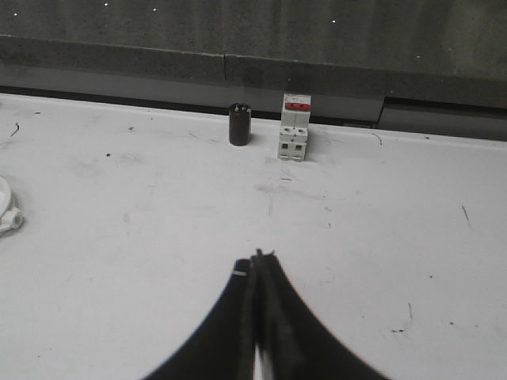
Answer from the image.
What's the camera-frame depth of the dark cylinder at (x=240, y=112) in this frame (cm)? 50.7 cm
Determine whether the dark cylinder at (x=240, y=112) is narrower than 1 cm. no
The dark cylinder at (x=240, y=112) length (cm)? 5.6 cm
